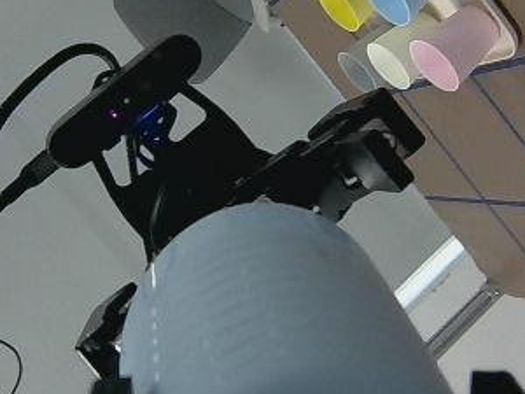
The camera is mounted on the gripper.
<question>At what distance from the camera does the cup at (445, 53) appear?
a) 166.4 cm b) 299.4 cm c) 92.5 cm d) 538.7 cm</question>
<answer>c) 92.5 cm</answer>
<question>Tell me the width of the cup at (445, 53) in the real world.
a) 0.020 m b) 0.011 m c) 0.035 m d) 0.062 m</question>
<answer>d) 0.062 m</answer>
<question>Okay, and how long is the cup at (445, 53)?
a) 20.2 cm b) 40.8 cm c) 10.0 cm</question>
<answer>c) 10.0 cm</answer>
